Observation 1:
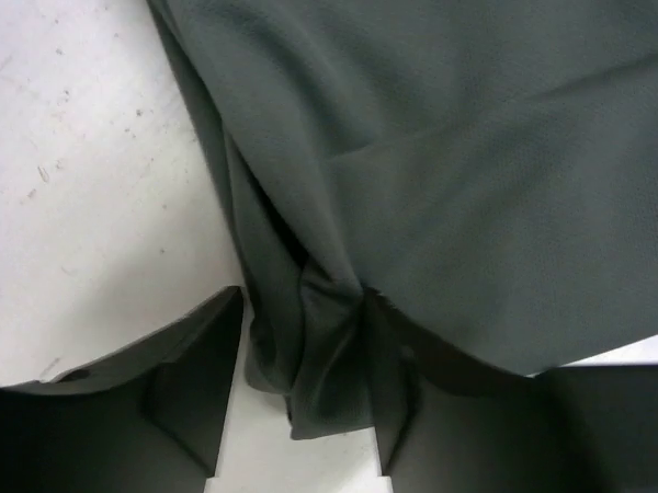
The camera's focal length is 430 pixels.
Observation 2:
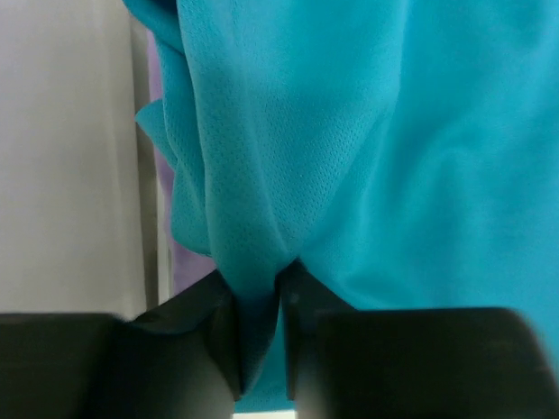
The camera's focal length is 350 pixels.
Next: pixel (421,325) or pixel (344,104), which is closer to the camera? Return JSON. {"estimate": "pixel (421,325)"}
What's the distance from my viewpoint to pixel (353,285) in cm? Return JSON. {"estimate_cm": 16.0}
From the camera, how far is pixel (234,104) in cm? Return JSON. {"estimate_cm": 10.5}
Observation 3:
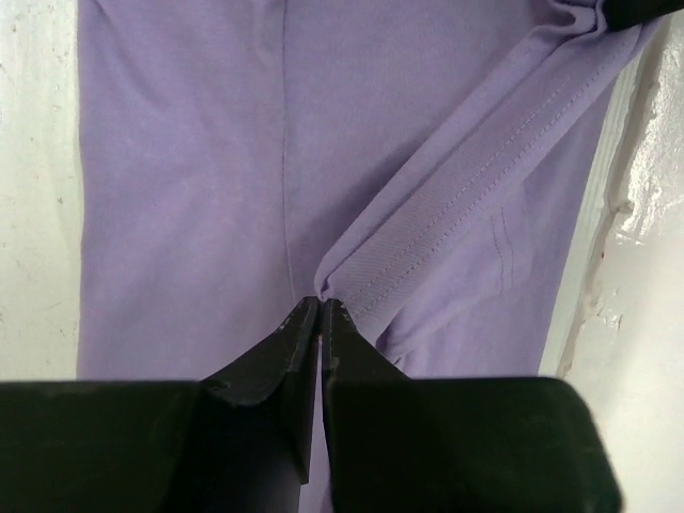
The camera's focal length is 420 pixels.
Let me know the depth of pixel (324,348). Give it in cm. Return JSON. {"estimate_cm": 9.9}
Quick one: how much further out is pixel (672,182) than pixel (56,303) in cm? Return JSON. {"estimate_cm": 4.5}
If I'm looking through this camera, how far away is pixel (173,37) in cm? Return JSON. {"estimate_cm": 16.5}
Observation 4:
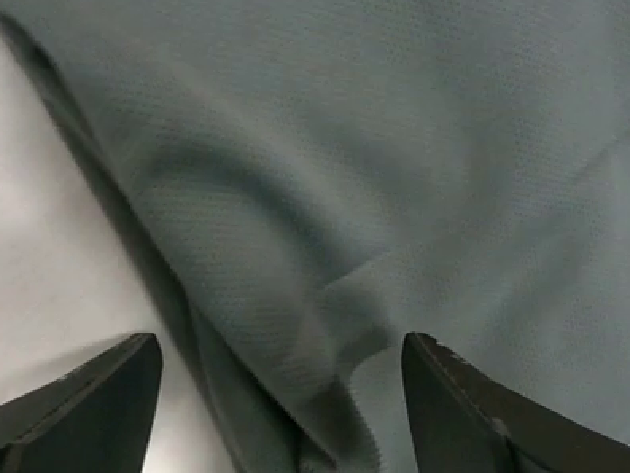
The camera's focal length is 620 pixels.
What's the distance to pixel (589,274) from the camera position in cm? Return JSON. {"estimate_cm": 18.4}
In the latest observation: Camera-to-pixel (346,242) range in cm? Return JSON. {"estimate_cm": 15.1}
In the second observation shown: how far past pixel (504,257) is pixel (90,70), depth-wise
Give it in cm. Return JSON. {"estimate_cm": 6.7}
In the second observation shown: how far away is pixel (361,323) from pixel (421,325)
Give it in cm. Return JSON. {"estimate_cm": 0.8}
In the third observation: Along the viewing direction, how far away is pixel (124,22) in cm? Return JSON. {"estimate_cm": 16.0}
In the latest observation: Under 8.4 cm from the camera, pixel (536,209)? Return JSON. {"estimate": false}
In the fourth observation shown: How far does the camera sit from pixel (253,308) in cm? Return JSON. {"estimate_cm": 13.9}
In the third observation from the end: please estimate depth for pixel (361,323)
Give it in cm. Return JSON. {"estimate_cm": 4.0}
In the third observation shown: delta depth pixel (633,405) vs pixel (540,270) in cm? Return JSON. {"estimate_cm": 3.7}
